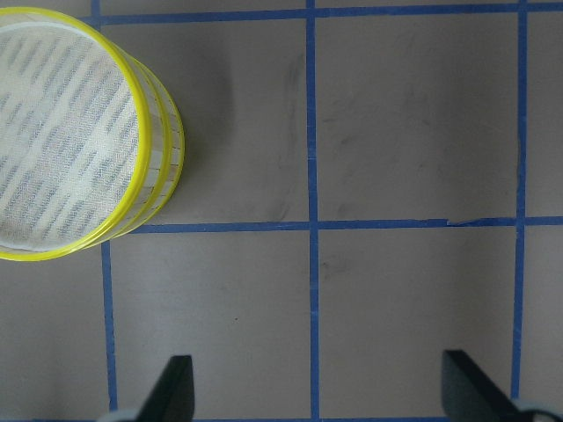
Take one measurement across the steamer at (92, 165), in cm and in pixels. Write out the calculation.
Physical size ≈ 18.4 cm
Edge pixels: (92, 28), (92, 246)
Apparent size = 246 − 28 = 218 px
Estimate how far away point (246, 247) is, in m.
0.47
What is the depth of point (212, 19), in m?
0.45
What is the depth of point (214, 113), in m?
0.46
